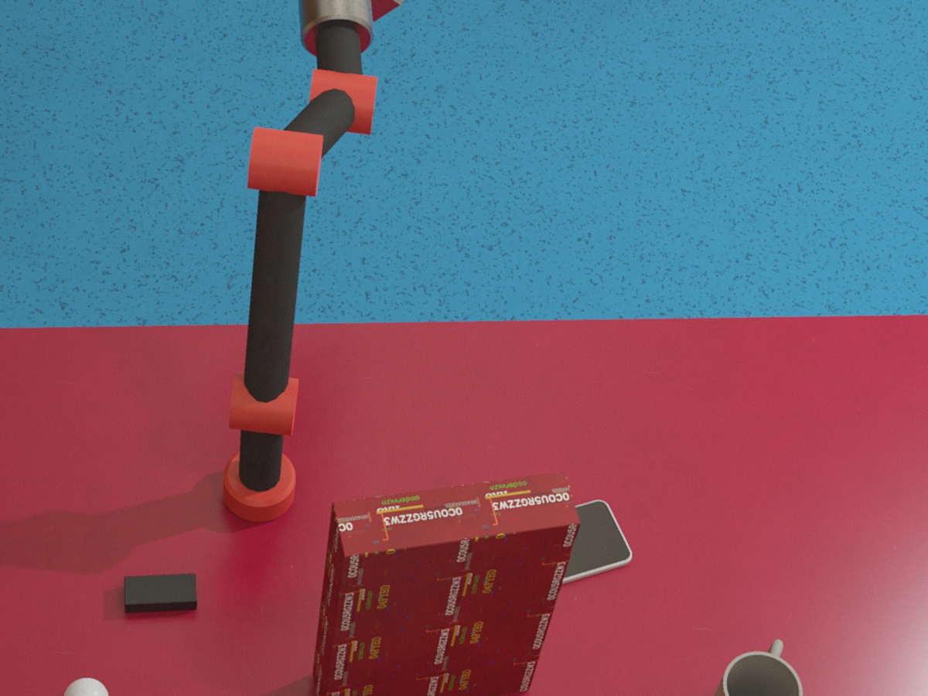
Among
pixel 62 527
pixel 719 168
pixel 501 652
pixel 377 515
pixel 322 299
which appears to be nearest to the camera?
pixel 377 515

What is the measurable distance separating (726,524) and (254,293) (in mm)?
554

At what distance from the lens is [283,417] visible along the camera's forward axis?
5.986 feet

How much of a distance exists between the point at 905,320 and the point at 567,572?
0.511 meters

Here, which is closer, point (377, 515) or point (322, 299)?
point (377, 515)

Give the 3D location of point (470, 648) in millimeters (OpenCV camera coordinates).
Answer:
(6, 263, 1780)

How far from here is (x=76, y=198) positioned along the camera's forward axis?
2.992 metres

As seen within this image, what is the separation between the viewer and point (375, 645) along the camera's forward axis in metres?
1.733

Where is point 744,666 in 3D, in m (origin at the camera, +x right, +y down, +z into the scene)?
(0.253, 0.287, 1.833)

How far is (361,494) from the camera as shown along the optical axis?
198.4 cm

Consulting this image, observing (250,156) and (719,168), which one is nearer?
(250,156)

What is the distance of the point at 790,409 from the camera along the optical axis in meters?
2.104

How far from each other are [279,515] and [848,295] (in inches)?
53.30

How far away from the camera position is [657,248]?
3062 millimetres

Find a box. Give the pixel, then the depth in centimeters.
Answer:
(443, 588), 167.8 centimeters

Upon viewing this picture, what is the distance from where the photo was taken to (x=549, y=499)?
164.9 cm

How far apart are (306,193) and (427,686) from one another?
46.2 centimetres

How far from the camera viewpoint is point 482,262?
300.8cm
